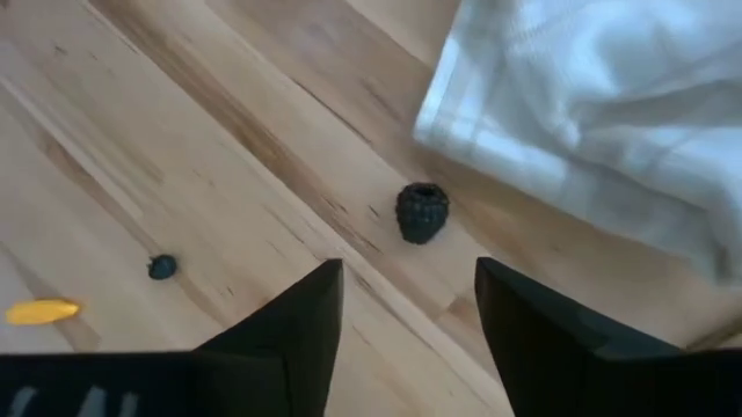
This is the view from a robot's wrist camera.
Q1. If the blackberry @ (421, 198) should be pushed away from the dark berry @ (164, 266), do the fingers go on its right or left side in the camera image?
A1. left

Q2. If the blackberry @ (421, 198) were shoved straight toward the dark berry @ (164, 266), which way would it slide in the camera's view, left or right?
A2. left

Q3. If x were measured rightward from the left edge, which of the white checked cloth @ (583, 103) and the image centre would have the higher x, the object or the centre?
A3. the object

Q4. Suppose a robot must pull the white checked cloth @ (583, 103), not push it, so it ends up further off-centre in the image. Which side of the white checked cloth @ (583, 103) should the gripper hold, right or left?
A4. right

